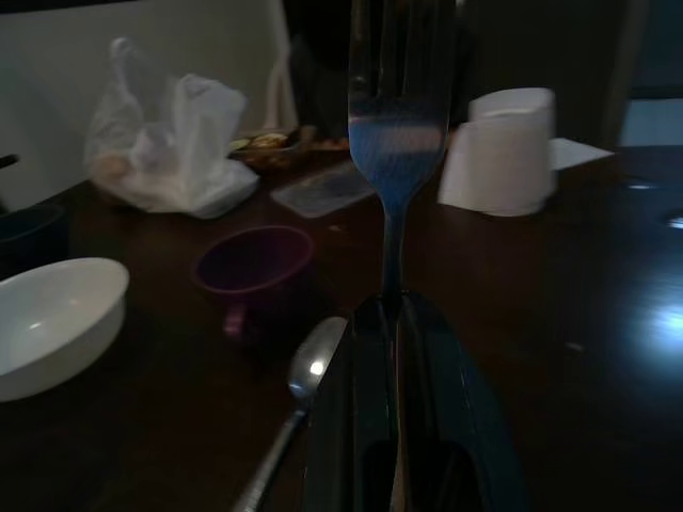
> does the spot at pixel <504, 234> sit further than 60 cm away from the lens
Nope.
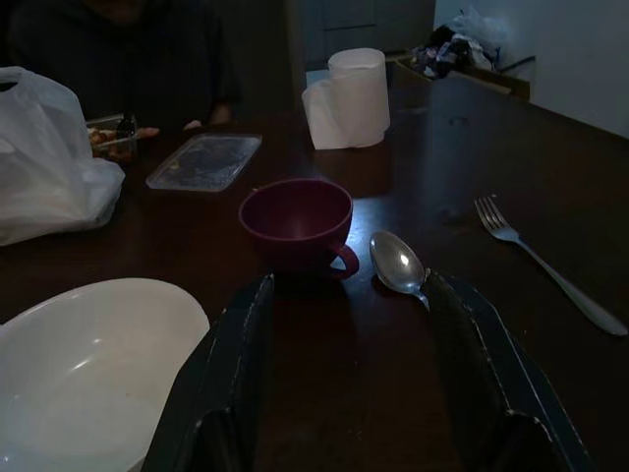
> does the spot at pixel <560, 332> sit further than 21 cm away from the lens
Yep.
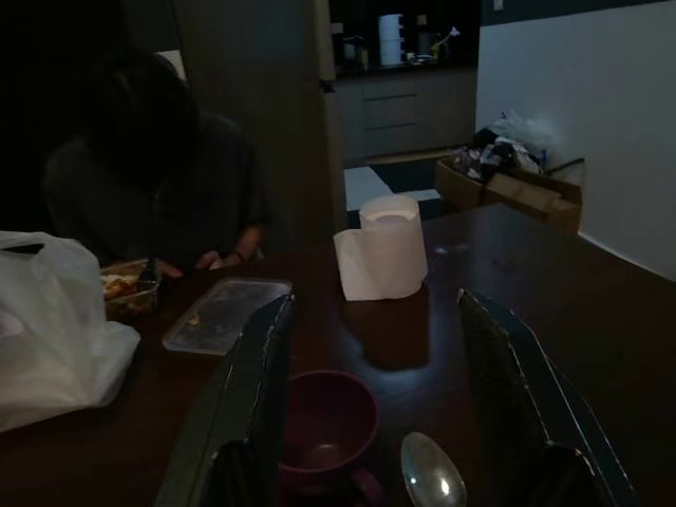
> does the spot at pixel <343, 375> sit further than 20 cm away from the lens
Yep.
